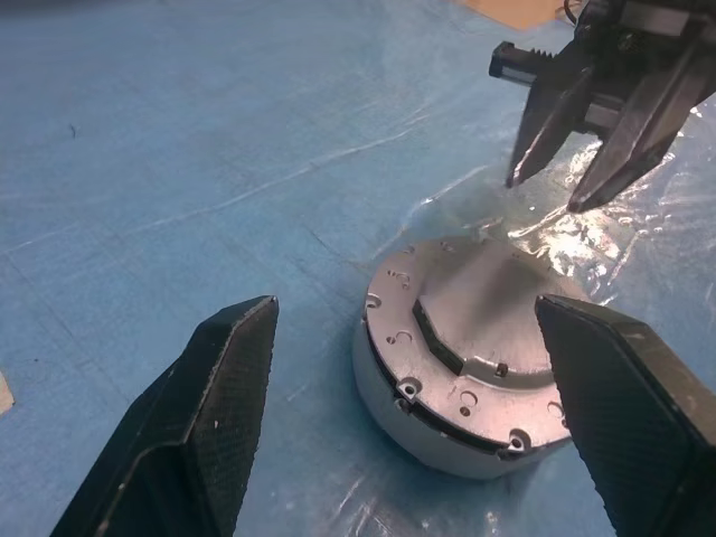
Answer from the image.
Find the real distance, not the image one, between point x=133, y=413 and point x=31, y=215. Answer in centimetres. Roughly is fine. 20
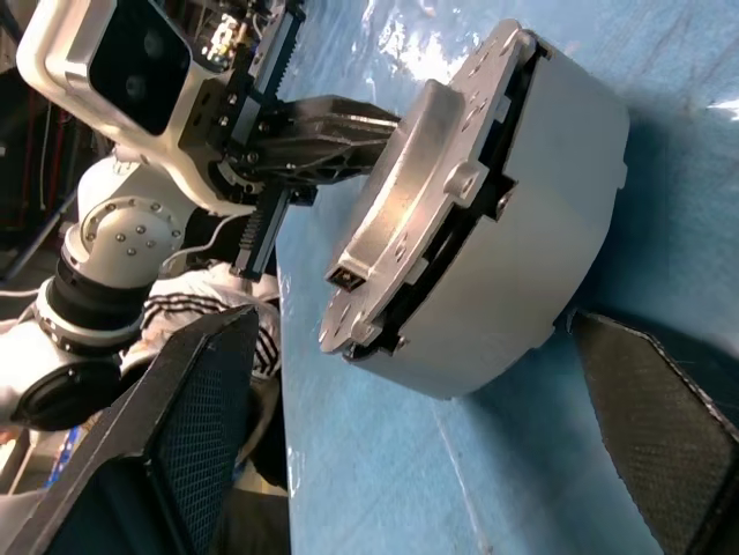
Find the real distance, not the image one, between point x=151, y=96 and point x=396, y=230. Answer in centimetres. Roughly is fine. 12
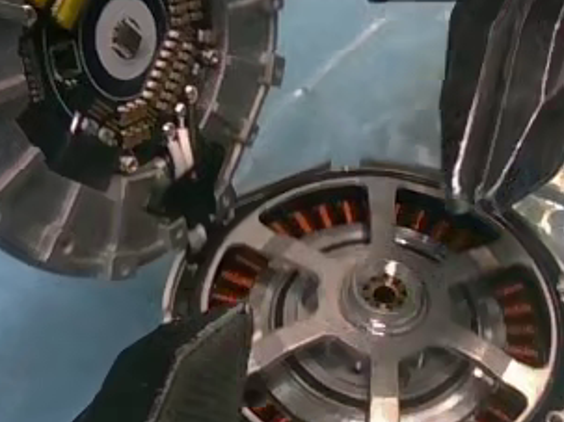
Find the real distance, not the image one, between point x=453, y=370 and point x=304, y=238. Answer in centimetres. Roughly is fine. 5
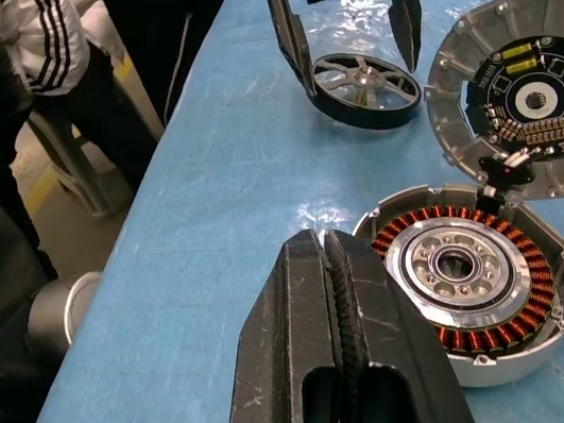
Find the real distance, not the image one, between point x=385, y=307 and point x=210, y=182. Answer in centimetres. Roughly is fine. 23
